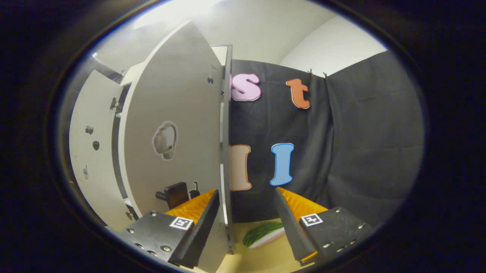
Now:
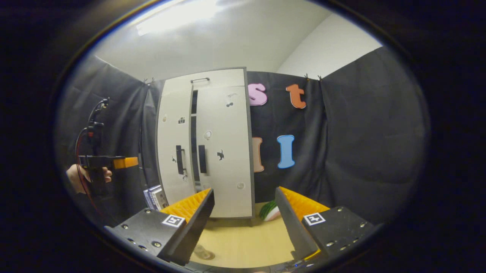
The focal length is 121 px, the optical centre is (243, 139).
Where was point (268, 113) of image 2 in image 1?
[261, 114]
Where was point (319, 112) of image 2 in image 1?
[325, 116]
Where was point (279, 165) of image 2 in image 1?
[272, 182]
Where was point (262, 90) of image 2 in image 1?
[255, 82]
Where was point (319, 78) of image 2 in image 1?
[324, 75]
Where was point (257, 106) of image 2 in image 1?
[246, 102]
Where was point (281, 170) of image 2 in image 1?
[274, 188]
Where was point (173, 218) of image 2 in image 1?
on the gripper
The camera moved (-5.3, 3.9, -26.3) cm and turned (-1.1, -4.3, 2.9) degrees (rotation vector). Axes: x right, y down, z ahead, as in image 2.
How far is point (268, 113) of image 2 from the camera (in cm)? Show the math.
Match in image 1: (261, 114)
Lens distortion: small
Without the rotation = (261, 114) rotated by (1.1, 4.3, -2.9) degrees = (269, 110)
Disparity in y = 110 - 113 = -3 px, too small to triangulate
Depth ≈ 95.8 cm
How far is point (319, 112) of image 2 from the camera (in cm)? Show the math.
Match in image 1: (325, 116)
Lens distortion: too large to triangulate
Depth ≈ 97.8 cm
